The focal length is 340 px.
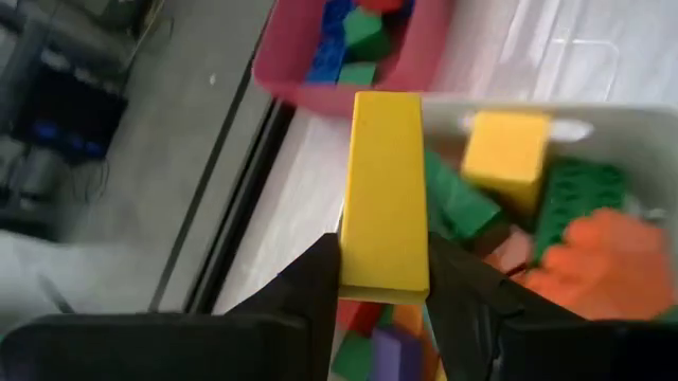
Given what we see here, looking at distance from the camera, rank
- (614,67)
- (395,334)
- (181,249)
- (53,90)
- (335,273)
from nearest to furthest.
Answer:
(335,273) → (395,334) → (614,67) → (181,249) → (53,90)

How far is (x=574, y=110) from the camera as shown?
5.43 inches

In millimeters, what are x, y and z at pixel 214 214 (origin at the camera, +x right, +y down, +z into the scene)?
(-605, 98, 1626)

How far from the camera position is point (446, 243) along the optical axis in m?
0.10

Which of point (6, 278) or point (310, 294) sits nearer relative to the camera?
point (310, 294)

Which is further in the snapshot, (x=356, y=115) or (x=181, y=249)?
(x=181, y=249)

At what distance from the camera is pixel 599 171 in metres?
0.16

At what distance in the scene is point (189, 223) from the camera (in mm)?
1705

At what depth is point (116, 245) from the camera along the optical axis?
200.4cm

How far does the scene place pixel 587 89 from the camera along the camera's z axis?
0.21m

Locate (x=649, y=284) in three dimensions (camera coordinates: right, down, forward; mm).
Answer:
(97, 28, 106)

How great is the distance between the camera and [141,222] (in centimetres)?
192.8

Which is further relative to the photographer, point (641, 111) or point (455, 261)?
point (641, 111)

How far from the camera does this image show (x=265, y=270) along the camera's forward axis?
11.78 inches

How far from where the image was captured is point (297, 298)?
66 mm

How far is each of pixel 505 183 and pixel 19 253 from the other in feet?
11.85

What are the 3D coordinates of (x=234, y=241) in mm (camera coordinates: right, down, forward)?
(-100, 45, 319)

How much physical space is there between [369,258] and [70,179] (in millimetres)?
3161

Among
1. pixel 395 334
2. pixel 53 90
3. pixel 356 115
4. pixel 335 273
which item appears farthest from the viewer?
pixel 53 90

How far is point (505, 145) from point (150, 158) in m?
2.25

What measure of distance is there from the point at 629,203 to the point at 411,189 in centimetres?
14.6

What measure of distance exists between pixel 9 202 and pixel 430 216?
3.17m

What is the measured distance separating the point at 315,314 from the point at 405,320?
121 millimetres
